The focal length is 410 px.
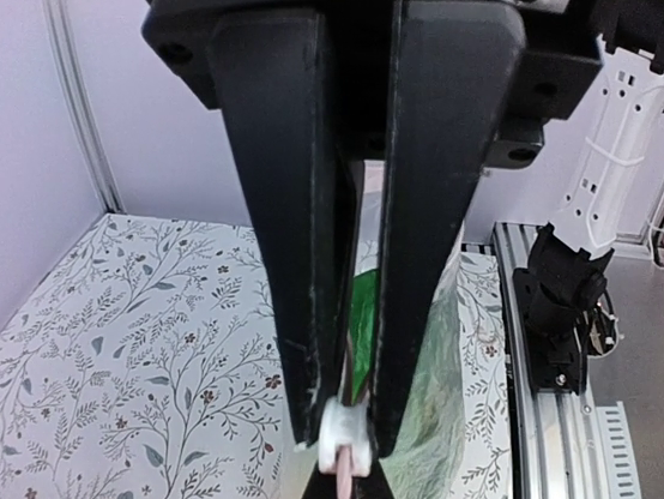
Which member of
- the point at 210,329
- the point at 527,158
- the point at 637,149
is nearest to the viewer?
the point at 527,158

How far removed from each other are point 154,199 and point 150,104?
197 mm

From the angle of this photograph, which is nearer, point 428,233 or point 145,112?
point 428,233

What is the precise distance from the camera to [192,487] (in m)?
0.333

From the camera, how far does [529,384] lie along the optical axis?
40.1cm

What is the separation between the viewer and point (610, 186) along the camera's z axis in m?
0.297

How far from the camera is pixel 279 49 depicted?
0.197 ft

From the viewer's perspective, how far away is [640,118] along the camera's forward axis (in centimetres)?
25.5

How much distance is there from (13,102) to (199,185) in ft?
1.190

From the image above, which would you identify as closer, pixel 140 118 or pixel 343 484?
pixel 343 484

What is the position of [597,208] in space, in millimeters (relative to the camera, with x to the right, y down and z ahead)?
(239, -37, 314)

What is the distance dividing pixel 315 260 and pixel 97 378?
1.596 feet

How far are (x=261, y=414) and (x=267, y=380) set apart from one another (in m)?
0.042

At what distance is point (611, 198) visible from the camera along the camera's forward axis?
0.302m

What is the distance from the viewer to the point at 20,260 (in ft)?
1.774

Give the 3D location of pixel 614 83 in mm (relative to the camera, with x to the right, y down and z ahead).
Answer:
(234, -138, 264)

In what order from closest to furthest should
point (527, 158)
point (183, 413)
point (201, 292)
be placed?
1. point (527, 158)
2. point (183, 413)
3. point (201, 292)

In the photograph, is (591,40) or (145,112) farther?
(145,112)

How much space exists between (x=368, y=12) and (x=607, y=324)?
21.31 inches

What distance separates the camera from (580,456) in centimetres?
32.5

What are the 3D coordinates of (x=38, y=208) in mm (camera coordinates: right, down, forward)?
(-502, -69, 574)

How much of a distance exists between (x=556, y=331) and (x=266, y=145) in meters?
0.463

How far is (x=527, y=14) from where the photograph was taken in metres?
0.066
